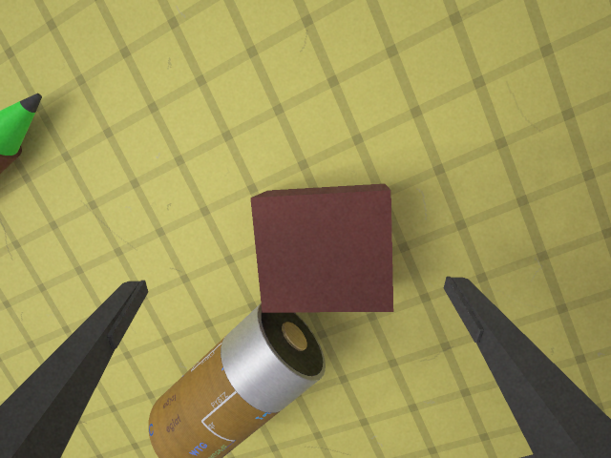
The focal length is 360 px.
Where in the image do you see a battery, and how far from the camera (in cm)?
[237,386], 11.4 cm

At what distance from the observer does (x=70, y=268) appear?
0.496 ft

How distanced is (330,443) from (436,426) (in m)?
0.044

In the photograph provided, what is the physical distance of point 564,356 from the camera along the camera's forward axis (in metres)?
0.130

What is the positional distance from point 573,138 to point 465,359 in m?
0.085

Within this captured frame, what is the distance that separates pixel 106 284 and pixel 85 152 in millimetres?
55

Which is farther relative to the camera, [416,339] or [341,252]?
[416,339]

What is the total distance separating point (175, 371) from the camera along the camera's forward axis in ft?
0.508

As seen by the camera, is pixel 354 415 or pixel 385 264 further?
pixel 354 415

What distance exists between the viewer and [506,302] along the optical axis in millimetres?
129

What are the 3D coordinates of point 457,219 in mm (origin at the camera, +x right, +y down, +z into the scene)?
(54, -3, 125)

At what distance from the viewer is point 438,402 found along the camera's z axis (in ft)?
0.463

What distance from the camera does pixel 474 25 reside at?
11.2 centimetres

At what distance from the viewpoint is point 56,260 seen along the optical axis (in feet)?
0.497

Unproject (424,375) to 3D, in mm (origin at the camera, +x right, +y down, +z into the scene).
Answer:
(46, 57, 140)

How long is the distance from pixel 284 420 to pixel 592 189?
14.5 cm

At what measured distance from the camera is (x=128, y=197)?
5.54 inches

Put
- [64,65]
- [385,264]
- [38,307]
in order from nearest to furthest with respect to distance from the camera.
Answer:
[385,264]
[64,65]
[38,307]

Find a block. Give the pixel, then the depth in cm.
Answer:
[325, 249], 11.1 cm
